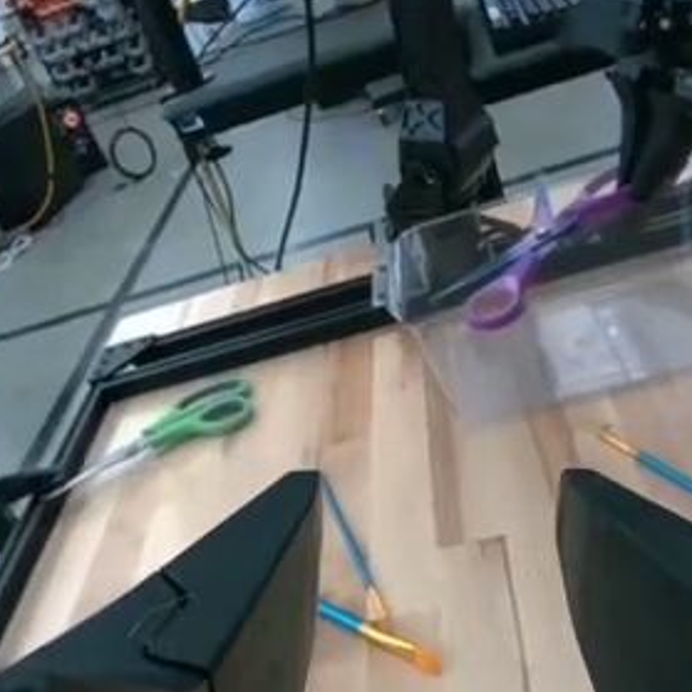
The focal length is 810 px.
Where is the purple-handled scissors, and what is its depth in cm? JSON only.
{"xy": [497, 303], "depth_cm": 52.4}
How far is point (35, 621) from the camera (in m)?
0.567
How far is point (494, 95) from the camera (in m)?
1.087
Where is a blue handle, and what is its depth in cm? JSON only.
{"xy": [651, 462], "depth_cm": 49.6}
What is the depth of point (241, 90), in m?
1.133
